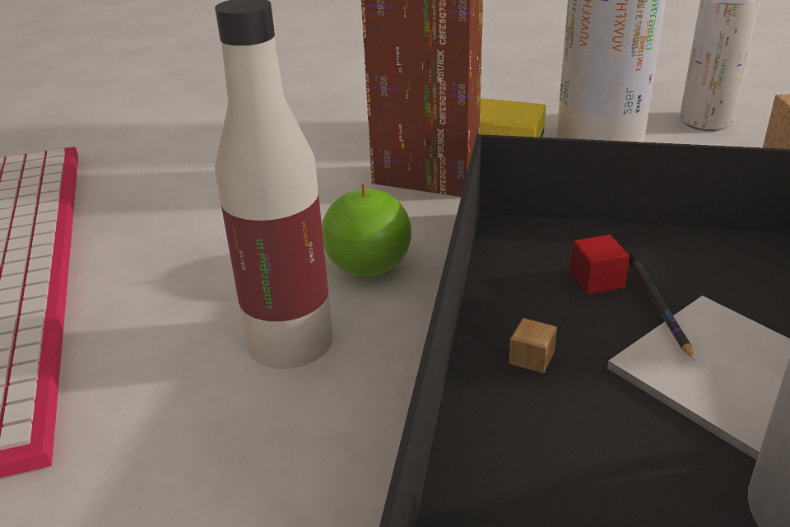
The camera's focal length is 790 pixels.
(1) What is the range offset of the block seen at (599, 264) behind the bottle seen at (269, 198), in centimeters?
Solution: 10.9
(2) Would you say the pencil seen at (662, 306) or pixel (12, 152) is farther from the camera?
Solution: pixel (12, 152)
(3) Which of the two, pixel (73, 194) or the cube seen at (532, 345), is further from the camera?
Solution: pixel (73, 194)
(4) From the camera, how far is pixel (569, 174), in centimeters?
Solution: 64.6
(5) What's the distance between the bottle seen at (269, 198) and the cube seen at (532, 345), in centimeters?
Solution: 18.8
